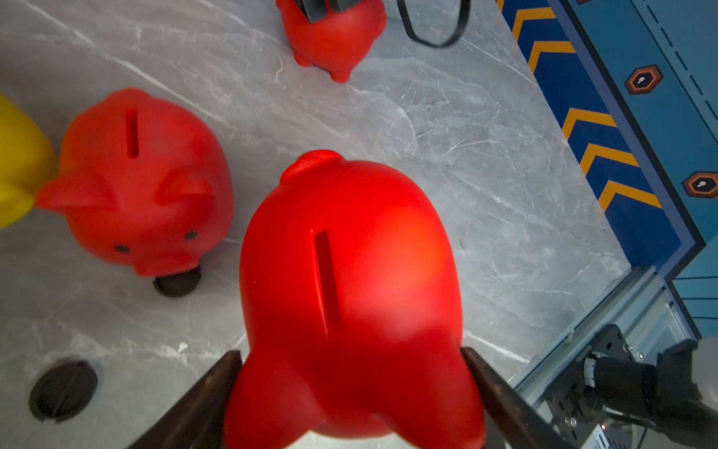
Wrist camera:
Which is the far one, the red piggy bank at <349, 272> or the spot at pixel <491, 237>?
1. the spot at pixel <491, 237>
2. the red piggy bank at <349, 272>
1

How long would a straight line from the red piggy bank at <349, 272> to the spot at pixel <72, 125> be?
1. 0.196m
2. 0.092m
1

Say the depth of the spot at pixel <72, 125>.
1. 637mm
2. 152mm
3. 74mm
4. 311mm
2

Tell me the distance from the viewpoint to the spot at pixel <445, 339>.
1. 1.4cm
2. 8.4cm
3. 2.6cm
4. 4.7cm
2

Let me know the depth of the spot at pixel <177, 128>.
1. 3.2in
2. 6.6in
2

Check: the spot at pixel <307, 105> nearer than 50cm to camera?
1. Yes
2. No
1

